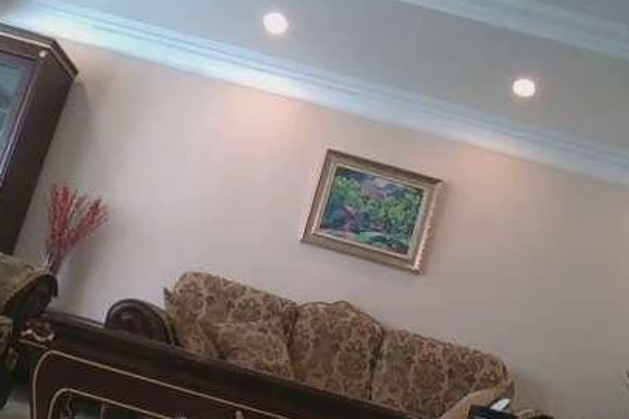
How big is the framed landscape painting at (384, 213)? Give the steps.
Real span ≈ 77.1 cm
Edge pixels: (315, 195), (430, 226)
Span in the image = √((430 - 315)² + (226 - 195)²) = 119 px
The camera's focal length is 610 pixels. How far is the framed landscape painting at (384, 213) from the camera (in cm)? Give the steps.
Depth = focal length × real span / span in the image = 610 × 77.1 / 119 = 395.2 cm
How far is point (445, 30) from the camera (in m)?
3.227
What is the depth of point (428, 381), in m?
3.445
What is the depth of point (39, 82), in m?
3.664
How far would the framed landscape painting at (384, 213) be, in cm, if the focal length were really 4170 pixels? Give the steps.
Depth = focal length × real span / span in the image = 4170 × 77.1 / 119 = 2701.7 cm
